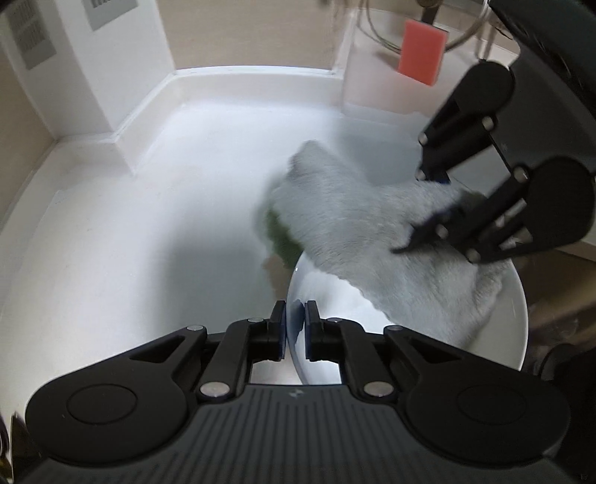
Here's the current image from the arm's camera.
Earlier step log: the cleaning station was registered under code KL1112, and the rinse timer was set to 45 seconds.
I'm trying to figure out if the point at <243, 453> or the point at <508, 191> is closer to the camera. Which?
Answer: The point at <243, 453>, I think.
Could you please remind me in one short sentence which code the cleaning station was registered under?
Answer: The cleaning station was registered under code KL1112.
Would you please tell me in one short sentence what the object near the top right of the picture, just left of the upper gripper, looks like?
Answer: It is a reddish-pink rectangular block that looks like a sponge.
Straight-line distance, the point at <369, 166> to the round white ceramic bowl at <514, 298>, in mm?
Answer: Around 201 mm, point to point.
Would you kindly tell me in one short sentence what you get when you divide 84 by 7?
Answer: Dividing 84 by 7 gives 12.
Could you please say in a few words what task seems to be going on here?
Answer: Wiping a dish with a cloth.
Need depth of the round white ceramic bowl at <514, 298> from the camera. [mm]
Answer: That's 154 mm.
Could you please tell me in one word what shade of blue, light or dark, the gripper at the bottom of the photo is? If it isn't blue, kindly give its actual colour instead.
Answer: Black.
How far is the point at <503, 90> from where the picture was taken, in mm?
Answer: Roughly 109 mm.
